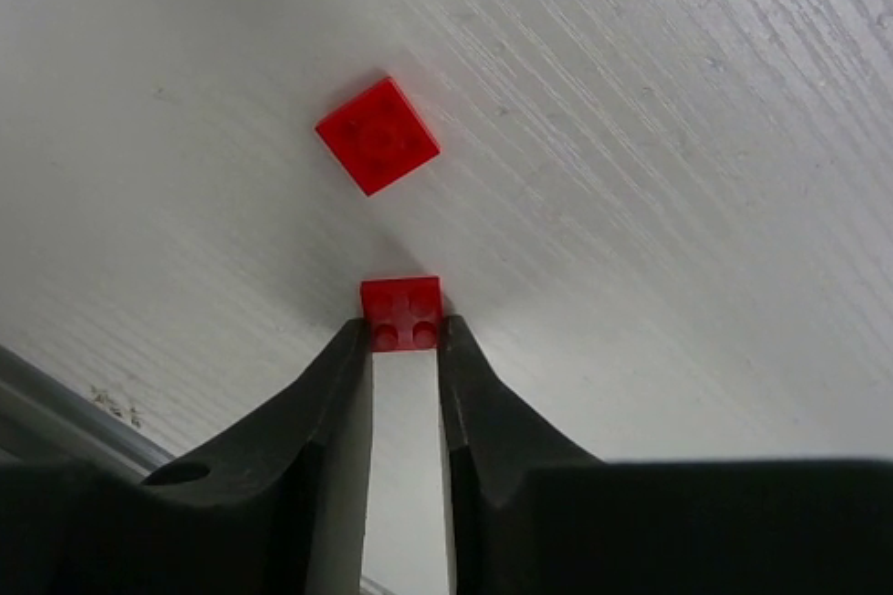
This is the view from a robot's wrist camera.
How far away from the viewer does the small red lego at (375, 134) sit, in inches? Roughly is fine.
In this image, the depth of the small red lego at (375, 134) is roughly 5 inches.
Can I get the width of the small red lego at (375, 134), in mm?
Measured across, the small red lego at (375, 134) comes to 16 millimetres.
